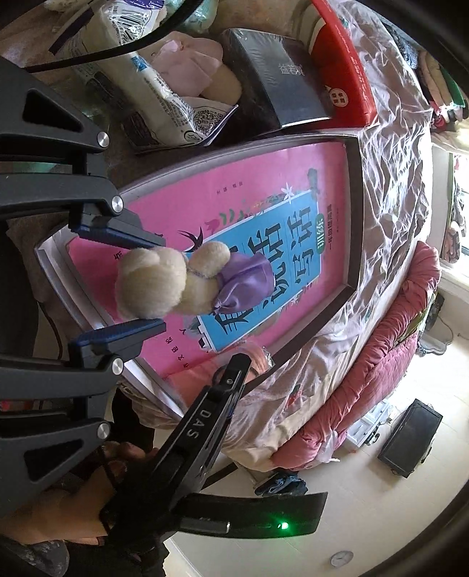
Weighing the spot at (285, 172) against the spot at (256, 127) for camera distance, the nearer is the spot at (256, 127).
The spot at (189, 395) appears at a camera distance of 6.9 inches.
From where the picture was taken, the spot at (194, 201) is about 5.6 inches away.
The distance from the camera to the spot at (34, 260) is 4.2 inches.
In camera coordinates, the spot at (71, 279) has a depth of 4.3 inches.
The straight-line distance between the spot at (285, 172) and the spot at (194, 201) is 3.6 inches.
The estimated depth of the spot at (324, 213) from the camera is 8.8 inches.
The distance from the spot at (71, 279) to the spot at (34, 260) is 1.4 inches.
